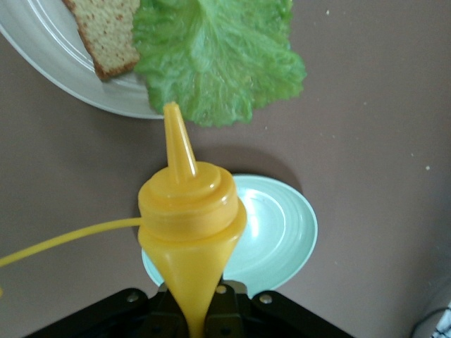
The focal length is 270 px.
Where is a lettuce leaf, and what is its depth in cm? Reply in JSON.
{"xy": [218, 58], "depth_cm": 18.9}
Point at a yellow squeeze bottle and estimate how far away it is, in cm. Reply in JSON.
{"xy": [193, 211], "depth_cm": 9.5}
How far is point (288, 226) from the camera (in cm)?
33.2
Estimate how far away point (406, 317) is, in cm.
53.3
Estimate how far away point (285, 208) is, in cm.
31.6
